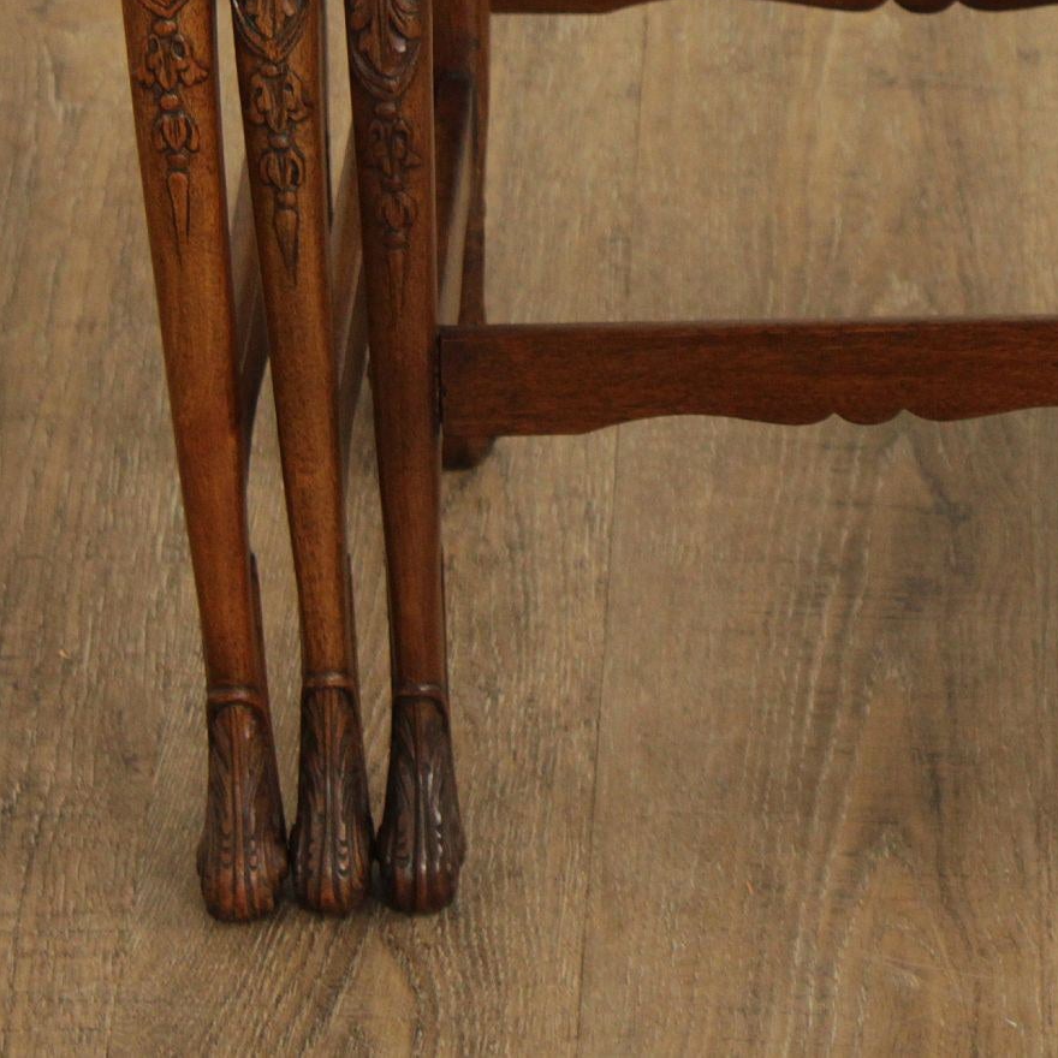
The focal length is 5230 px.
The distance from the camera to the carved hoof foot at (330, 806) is 6.0 ft.
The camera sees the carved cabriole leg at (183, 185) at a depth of 5.6 ft.
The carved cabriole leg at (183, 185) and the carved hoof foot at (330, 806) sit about 0.9 ft from each other.
